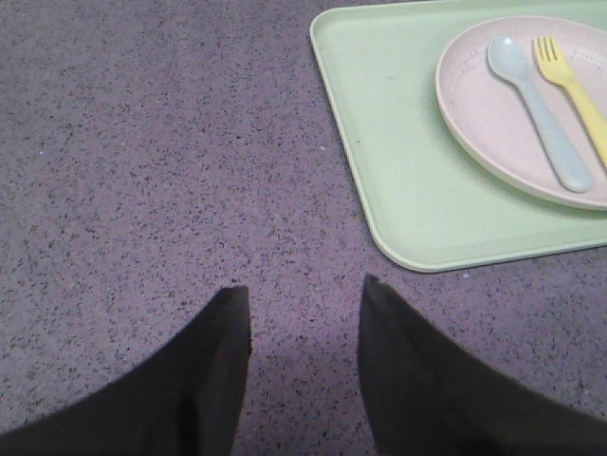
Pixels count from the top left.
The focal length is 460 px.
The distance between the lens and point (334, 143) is 34.7 cm.
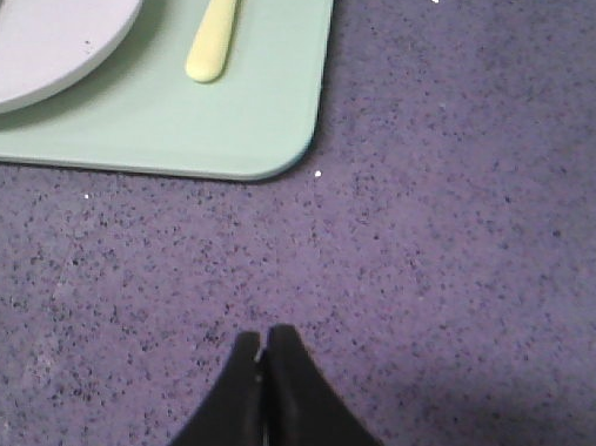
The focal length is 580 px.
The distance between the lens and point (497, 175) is 29.6 cm.
